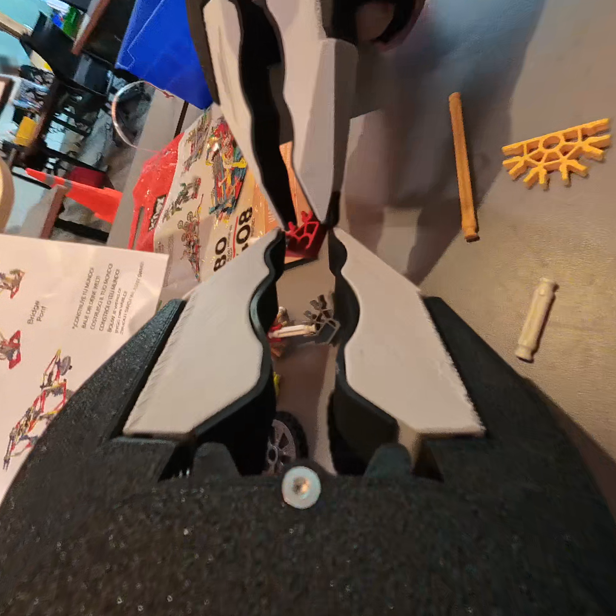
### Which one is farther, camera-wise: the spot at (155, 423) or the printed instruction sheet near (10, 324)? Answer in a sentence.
Checking the spot at (155, 423) against the printed instruction sheet near (10, 324), the farther from the camera turns out to be the printed instruction sheet near (10, 324).

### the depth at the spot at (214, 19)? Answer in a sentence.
From the lens, the spot at (214, 19) is about 134 mm away.

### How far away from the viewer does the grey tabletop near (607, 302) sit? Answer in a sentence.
Looking through the camera, the grey tabletop near (607, 302) is about 127 mm away.

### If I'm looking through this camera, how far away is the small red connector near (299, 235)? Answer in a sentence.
From the viewpoint of this photo, the small red connector near (299, 235) is 150 mm away.

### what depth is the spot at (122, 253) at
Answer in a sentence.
The z-distance from the camera to the spot at (122, 253) is 144 mm.

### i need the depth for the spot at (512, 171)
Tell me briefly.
The camera depth at the spot at (512, 171) is 150 mm.

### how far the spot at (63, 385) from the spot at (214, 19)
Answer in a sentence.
The real-world distance between the spot at (63, 385) and the spot at (214, 19) is approximately 164 mm.

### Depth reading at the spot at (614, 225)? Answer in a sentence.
The photo places the spot at (614, 225) at a depth of 128 mm.

